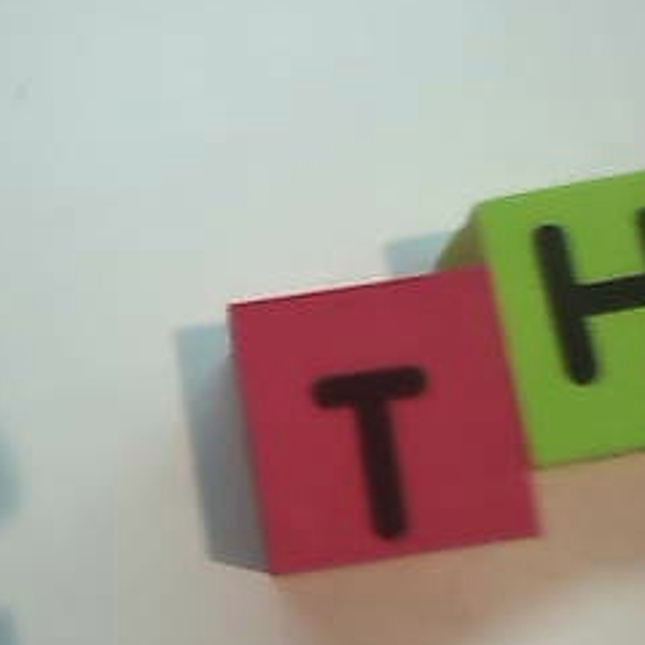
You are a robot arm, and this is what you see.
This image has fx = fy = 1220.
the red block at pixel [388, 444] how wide Close to 5.0 centimetres.
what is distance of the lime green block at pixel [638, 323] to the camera Depth: 23.4 centimetres.
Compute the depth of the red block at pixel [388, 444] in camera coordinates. The camera is 22.9 centimetres from the red block at pixel [388, 444].
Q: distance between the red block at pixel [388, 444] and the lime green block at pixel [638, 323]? ~5.4 centimetres
